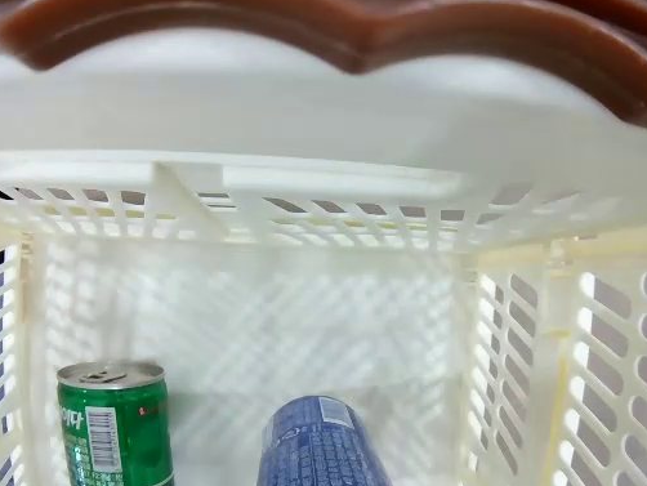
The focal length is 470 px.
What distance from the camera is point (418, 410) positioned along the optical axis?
0.785 ft

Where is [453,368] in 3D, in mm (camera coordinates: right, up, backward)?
(69, -67, -238)

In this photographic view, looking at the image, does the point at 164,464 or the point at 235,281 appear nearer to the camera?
the point at 164,464

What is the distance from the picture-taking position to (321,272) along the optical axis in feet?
0.74

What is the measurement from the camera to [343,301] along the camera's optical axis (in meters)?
0.23

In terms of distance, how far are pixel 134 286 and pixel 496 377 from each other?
177 millimetres

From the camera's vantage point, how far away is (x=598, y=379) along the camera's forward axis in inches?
4.72

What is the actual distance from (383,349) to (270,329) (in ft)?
0.20

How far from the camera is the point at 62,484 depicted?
0.772 ft

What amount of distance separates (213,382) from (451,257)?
0.14 metres

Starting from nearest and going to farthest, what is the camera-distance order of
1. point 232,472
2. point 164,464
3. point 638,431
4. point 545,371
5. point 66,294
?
point 638,431
point 545,371
point 164,464
point 66,294
point 232,472

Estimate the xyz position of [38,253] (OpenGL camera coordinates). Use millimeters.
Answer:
(-148, -5, -211)

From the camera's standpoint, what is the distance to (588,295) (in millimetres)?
130

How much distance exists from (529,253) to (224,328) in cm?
14.8

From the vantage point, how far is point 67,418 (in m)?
0.17

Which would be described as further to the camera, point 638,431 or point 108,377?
point 108,377

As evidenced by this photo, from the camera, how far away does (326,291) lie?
0.752ft

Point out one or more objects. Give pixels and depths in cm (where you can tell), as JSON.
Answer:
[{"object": "cream-white lattice Shopping basket", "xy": [556, 359], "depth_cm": 14.4}, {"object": "short green can", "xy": [115, 449], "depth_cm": 17.0}, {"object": "slim blue can", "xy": [324, 480]}]
